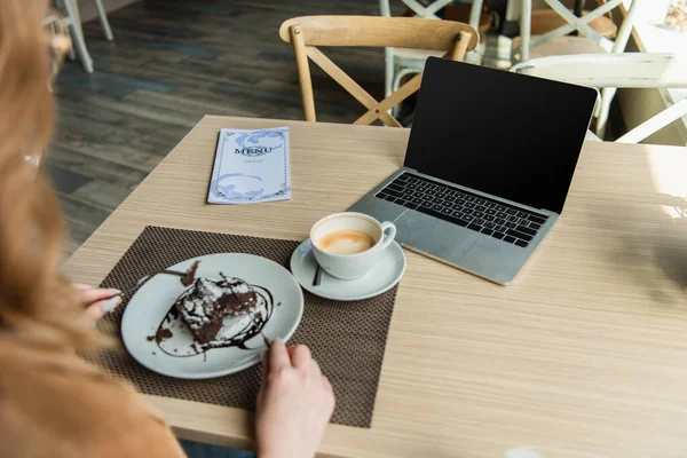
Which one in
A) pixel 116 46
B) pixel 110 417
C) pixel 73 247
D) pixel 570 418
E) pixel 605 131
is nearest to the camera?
pixel 110 417

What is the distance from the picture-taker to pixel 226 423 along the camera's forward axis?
593mm

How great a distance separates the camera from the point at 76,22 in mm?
3365

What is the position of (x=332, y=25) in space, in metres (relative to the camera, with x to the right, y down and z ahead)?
(-0.03, -0.49, 1.33)

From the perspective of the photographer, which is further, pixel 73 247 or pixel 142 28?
pixel 142 28

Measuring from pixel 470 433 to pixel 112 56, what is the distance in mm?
3874

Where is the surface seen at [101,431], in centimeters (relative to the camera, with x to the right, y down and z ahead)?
(-16, 13, 36)

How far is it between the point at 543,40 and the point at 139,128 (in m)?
1.99

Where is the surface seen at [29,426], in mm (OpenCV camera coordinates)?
(-193, 121, 339)

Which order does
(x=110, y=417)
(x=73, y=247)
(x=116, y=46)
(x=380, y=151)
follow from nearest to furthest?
1. (x=110, y=417)
2. (x=380, y=151)
3. (x=73, y=247)
4. (x=116, y=46)

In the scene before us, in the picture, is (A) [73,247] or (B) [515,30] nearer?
(A) [73,247]

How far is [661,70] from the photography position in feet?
3.66

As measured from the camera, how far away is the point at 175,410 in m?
0.60

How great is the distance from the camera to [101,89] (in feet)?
10.8

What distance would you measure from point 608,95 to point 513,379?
188 cm

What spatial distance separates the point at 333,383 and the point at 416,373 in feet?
0.31

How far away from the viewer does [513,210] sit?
0.88m

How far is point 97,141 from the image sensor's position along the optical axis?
8.96 ft

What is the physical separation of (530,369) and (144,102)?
2.98 metres

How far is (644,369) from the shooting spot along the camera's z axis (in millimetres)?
626

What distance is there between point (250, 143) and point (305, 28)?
0.38 meters

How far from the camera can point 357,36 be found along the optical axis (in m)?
1.35

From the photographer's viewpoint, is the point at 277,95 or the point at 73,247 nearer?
the point at 73,247
